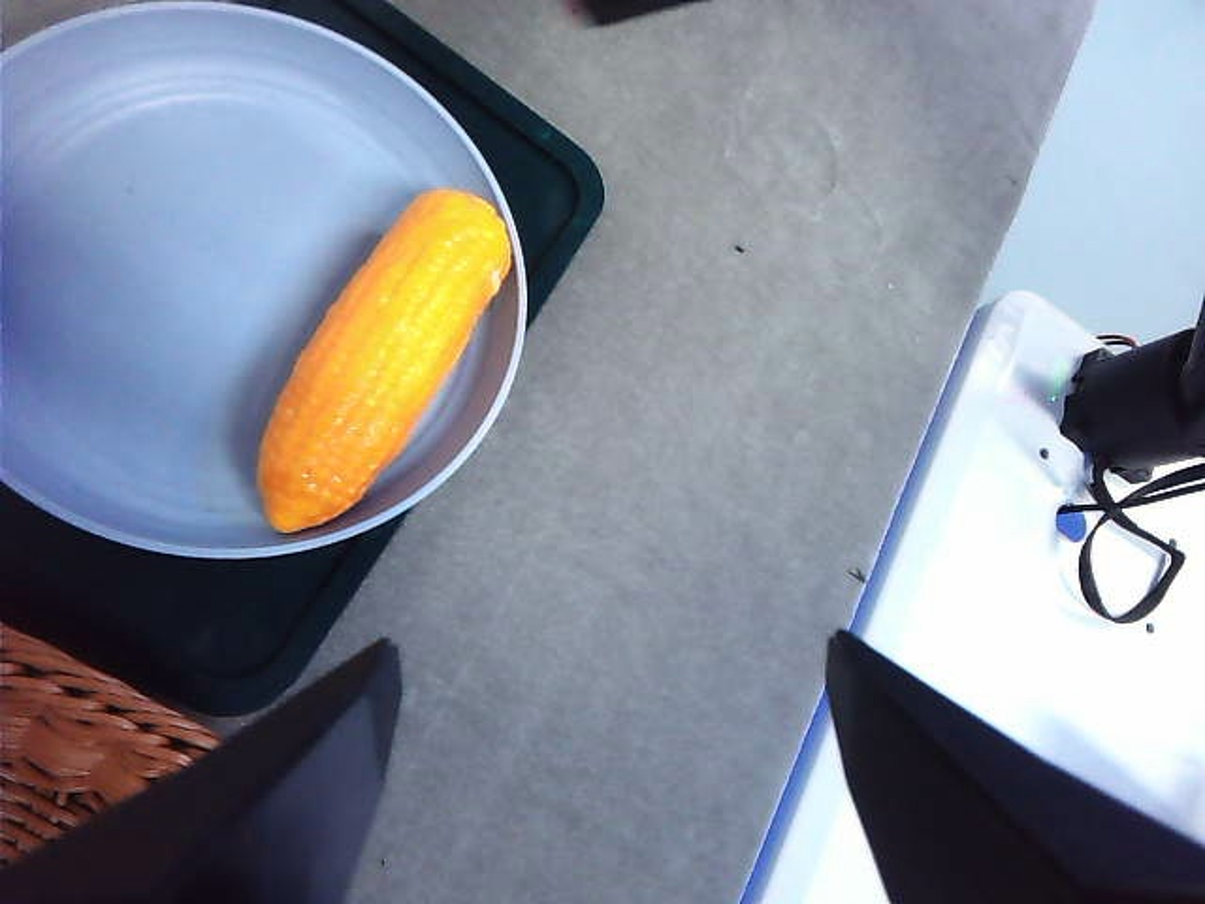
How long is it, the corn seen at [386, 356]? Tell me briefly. Approximately 138 mm.
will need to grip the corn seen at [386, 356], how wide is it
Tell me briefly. Best guess: 46 mm.
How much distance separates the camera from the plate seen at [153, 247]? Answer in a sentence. I'd estimate 314 mm.
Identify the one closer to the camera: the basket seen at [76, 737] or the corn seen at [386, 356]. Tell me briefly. Closer: the basket
